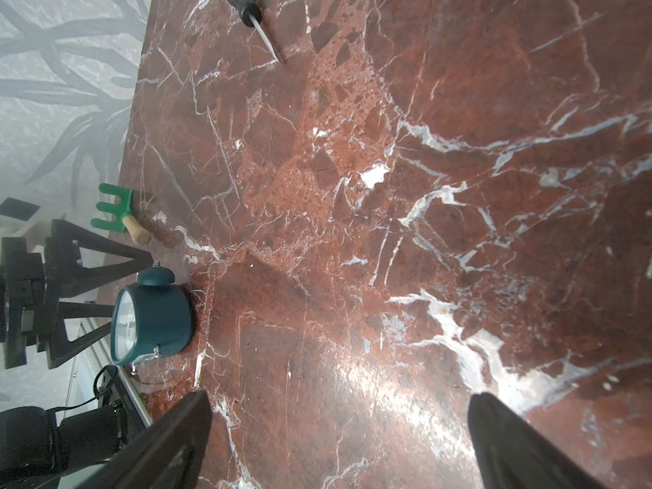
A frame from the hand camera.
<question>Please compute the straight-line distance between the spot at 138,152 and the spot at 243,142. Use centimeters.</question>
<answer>About 30.1 centimeters apart.</answer>
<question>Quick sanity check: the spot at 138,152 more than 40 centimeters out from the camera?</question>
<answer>Yes</answer>
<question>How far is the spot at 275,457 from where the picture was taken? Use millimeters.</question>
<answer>Maybe 224 millimeters.</answer>
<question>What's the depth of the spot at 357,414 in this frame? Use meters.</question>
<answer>Maybe 0.181 meters.</answer>
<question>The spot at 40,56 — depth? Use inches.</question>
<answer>Close to 18.8 inches.</answer>
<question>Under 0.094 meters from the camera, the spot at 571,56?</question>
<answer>No</answer>
